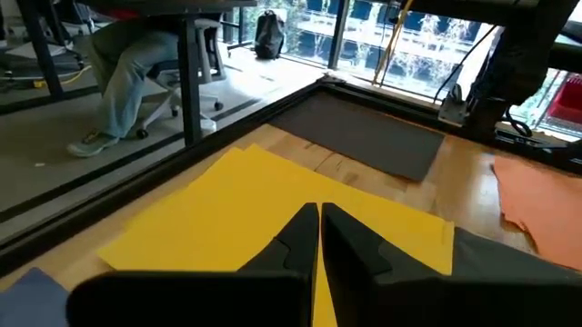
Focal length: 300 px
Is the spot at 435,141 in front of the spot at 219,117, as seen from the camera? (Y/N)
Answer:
Y
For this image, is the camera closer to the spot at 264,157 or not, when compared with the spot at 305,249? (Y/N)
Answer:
N
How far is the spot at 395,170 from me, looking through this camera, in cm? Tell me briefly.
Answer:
Approximately 46.8 cm.
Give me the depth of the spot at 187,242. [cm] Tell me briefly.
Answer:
I'd say 30.3 cm.
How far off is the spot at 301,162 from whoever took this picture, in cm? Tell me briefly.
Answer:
45.8 cm or so.
